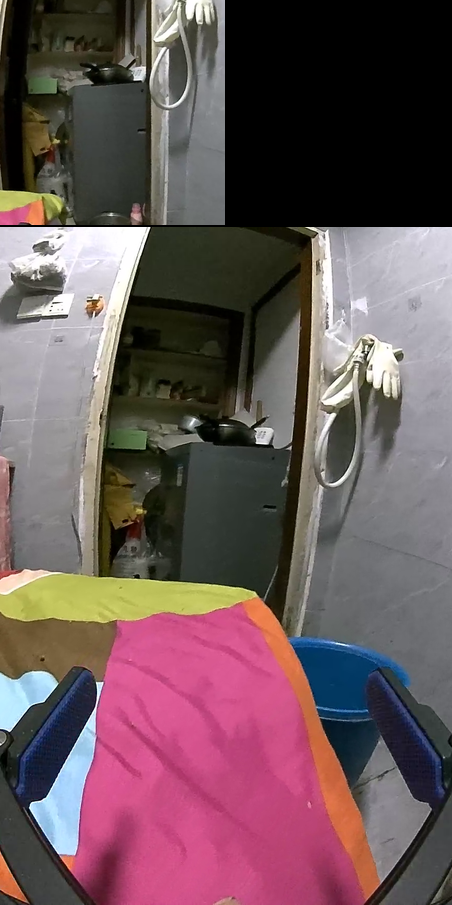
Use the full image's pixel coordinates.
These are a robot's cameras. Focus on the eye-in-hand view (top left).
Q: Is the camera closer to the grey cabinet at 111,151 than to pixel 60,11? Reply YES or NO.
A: YES
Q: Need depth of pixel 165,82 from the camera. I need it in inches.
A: 42.3 inches
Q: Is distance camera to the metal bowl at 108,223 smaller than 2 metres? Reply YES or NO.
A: YES
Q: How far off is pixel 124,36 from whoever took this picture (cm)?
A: 228.0 centimetres
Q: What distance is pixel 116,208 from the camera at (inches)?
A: 55.2 inches
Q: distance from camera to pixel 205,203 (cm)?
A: 89.7 centimetres
